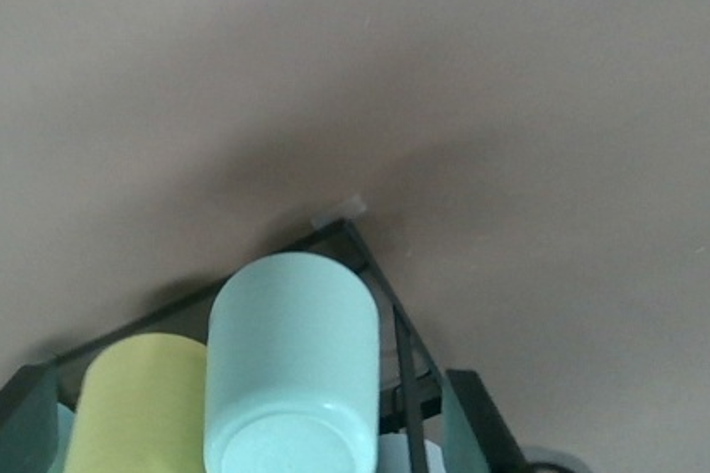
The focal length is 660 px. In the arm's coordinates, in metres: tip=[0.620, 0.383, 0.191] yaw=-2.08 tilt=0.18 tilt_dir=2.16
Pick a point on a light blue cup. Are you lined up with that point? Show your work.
Light blue cup: at (292, 324)
Going straight down, the gripper lands at: (304, 158)
Offset right in the picture ≈ 0.004 m
Offset up in the picture ≈ -0.019 m
Picture right, in the arm's axes = (cos(yaw), sin(yaw)) = (cos(-2.08), sin(-2.08)) = (-0.487, -0.873)
Picture up, in the arm's axes = (-sin(yaw), cos(yaw)) = (0.873, -0.487)
Move = offset right × picture right + offset up × picture up = 0.004 × (-0.487, -0.873) + (-0.019) × (0.873, -0.487) = (-0.019, 0.006) m
Goal = tip + move = (0.620, 0.383) + (-0.019, 0.006) = (0.601, 0.389) m
Distance to move = √((-0.019)² + 0.006²) = 0.01992 m
Lined up (within 0.02 m)? 0.01992 < 0.02, so yes
